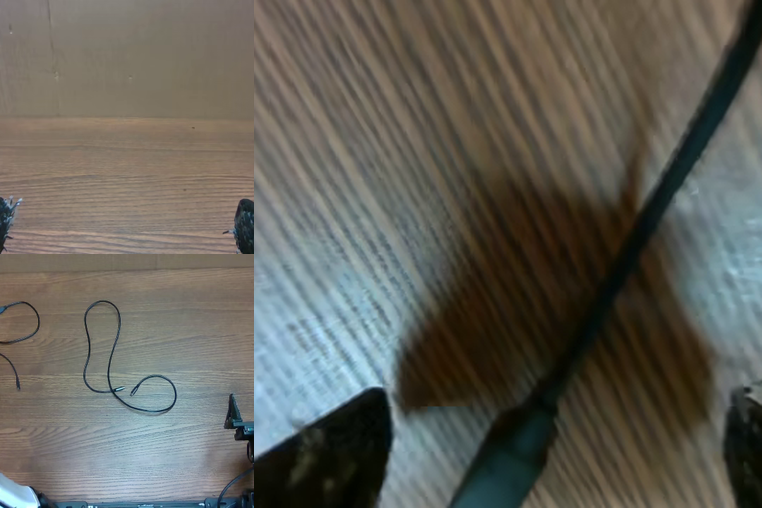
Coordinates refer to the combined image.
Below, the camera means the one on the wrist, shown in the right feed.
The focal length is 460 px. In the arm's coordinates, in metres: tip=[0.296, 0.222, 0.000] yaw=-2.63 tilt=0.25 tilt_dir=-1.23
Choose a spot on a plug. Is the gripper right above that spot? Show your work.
Plug: pixel (510, 455)
Spot straight below the gripper: (558, 400)
Offset right in the image ≈ -0.011 m
Offset up in the image ≈ -0.010 m
Image right, in the arm's axes = (cos(yaw), sin(yaw)) = (cos(-2.63), sin(-2.63)) = (-0.872, -0.490)
Image up, in the arm's axes = (-sin(yaw), cos(yaw)) = (0.490, -0.872)
Move = offset right × image right + offset up × image up = -0.011 × (-0.872, -0.490) + (-0.010) × (0.490, -0.872) = (0.005, 0.014) m
Target = tip + move = (0.296, 0.222) + (0.005, 0.014) = (0.301, 0.236) m
Length of the move = √(0.005² + 0.014²) = 0.015 m
Lined up (within 0.02 m)? 0.015 < 0.02, so yes
